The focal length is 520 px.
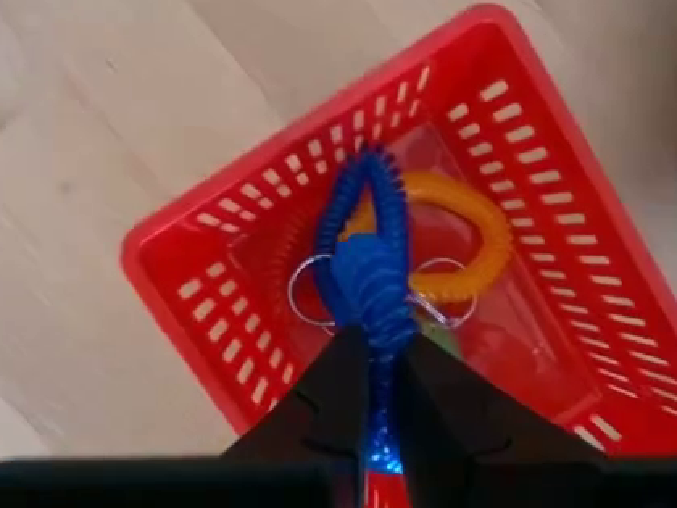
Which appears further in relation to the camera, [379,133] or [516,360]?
[516,360]

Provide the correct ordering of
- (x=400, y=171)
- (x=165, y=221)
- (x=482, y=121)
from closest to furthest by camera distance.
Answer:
(x=165, y=221) → (x=482, y=121) → (x=400, y=171)

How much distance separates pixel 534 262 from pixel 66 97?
168mm

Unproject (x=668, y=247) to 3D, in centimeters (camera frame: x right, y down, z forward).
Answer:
(12.1, -0.2, 19.2)

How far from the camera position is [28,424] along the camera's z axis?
7.25 inches

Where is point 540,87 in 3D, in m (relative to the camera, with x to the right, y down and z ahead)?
(0.049, -0.040, 0.128)

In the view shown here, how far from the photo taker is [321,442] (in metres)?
0.060

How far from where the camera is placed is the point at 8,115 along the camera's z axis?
174 mm

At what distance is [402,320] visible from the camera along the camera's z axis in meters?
0.101

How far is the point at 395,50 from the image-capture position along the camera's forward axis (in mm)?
179

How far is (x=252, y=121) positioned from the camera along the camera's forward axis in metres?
0.178

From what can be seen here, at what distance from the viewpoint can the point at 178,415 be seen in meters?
0.187

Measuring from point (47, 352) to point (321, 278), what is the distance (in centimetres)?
10.1

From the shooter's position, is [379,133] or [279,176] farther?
[379,133]

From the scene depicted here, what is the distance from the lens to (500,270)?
17.7cm

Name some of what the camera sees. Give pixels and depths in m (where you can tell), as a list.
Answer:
- blue coil band (368,262)
- orange coil band (474,228)
- red basket (466,262): 0.185 m

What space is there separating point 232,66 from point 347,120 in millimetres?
66
